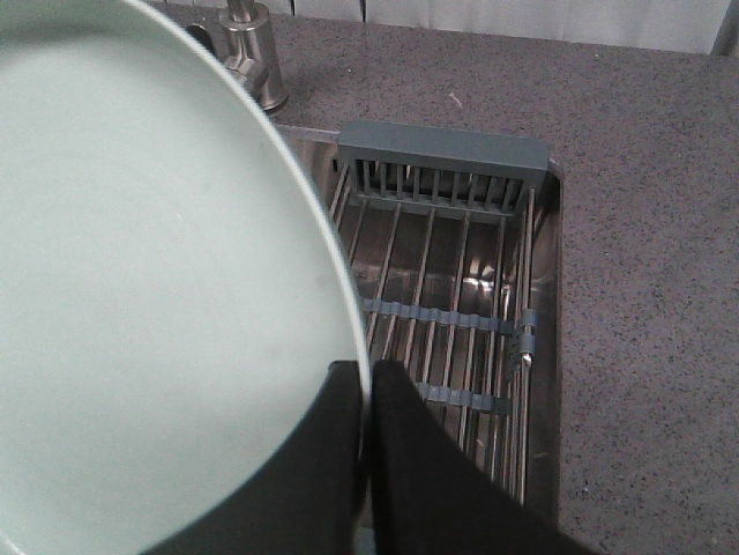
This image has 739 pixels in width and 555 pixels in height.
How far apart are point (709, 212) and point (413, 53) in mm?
320

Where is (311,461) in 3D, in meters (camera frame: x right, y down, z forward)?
(-0.008, 0.028, 0.078)

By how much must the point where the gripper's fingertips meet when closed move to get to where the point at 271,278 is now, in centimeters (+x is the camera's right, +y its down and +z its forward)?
(-2.4, -2.5, 2.0)

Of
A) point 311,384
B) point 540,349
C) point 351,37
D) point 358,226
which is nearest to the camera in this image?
point 311,384

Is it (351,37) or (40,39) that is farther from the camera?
(351,37)

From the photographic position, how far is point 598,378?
1.251ft

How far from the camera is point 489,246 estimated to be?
0.534 m

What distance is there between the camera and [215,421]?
0.149 metres

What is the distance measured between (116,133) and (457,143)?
404 mm

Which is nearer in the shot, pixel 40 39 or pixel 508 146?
pixel 40 39

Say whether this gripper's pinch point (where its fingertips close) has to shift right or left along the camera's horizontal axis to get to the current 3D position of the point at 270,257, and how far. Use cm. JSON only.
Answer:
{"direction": "left", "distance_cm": 2.4}

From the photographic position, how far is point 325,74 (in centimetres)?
58.7

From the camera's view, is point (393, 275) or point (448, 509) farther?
point (393, 275)

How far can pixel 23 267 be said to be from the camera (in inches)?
6.25

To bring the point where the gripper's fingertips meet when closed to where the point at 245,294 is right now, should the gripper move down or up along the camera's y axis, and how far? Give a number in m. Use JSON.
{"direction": "up", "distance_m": 0.021}

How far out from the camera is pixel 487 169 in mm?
504

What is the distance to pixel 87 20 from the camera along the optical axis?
13.9cm

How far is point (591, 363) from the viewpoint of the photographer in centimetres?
38.7

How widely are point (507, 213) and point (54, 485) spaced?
0.451m

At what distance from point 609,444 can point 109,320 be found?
0.314m

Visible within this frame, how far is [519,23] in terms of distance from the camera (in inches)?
23.62

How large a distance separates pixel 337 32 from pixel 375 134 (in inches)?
6.63

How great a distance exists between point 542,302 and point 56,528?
1.212 feet

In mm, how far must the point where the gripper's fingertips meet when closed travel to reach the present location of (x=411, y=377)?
362

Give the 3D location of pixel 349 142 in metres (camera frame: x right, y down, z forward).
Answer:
(-0.017, -0.106, 0.526)

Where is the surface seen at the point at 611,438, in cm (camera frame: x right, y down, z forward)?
(15.2, 11.4, 35.8)

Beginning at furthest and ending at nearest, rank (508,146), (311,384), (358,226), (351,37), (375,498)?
(351,37)
(358,226)
(508,146)
(311,384)
(375,498)
